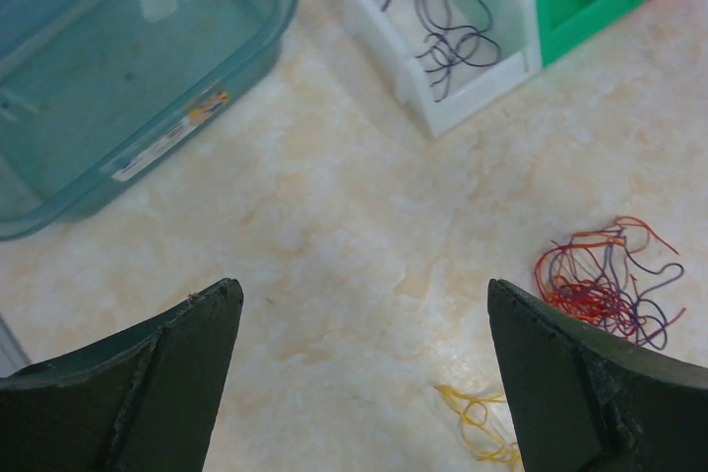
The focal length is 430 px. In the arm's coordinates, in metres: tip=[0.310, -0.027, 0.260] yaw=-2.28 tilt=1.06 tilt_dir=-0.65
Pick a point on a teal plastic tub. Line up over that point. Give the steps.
Teal plastic tub: pixel (85, 81)
Where the gripper would land: (393, 306)
Offset right in the picture ≈ -0.318 m
Offset up in the picture ≈ 0.232 m
Picture right, in the arm's axes = (cos(yaw), sin(yaw)) = (cos(-2.28), sin(-2.28)) = (-0.651, -0.759)
Picture up, in the arm's axes = (-sin(yaw), cos(yaw)) = (0.759, -0.651)
Move = offset right * picture right + offset up * picture up = -0.318 * (-0.651, -0.759) + 0.232 * (0.759, -0.651) = (0.383, 0.090) m
Goal = tip + move = (0.310, -0.027) + (0.383, 0.090) = (0.693, 0.063) m
Distance to move = sqrt(0.383^2 + 0.090^2) = 0.393 m
Lined up before the move (within 0.02 m)? 0.393 >= 0.02, so no
